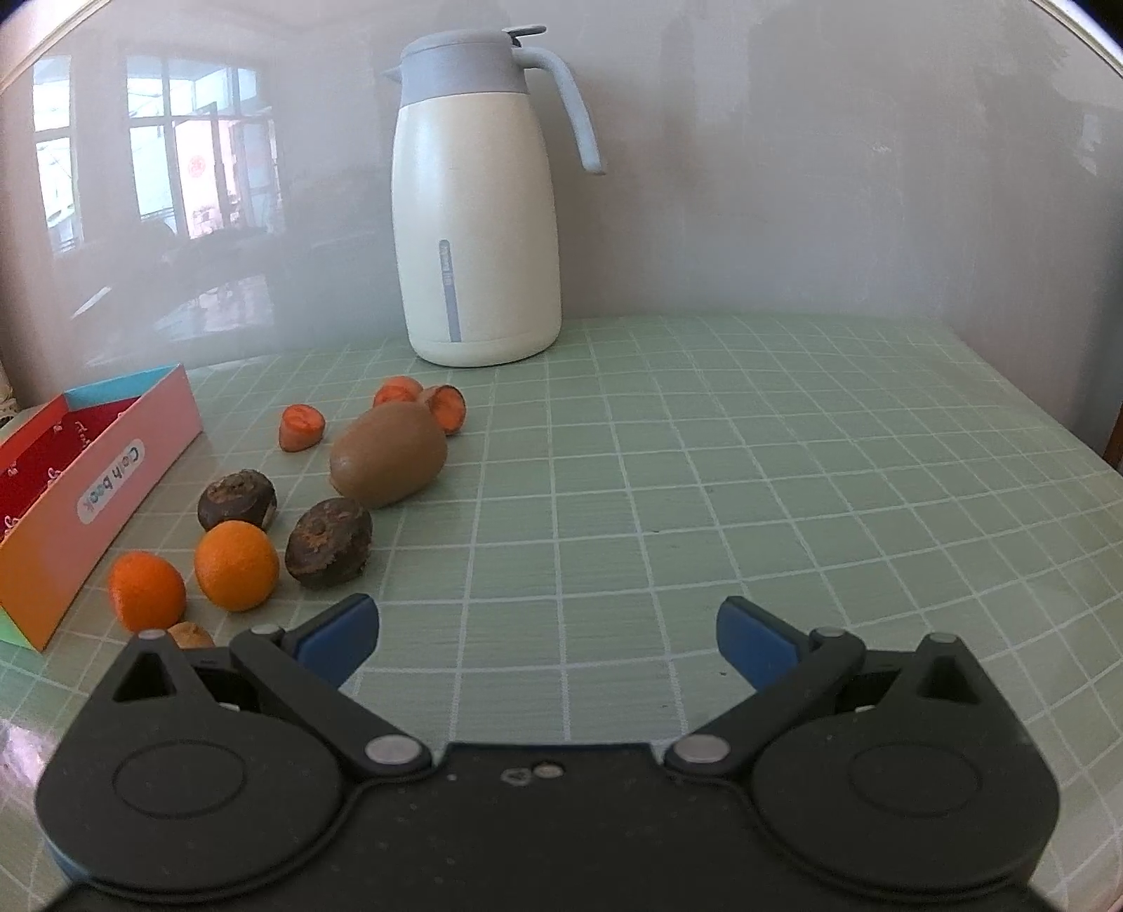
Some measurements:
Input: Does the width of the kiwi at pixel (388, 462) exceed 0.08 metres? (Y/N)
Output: N
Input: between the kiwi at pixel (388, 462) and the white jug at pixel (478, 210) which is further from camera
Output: The white jug
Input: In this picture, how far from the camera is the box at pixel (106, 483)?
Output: 0.23 metres
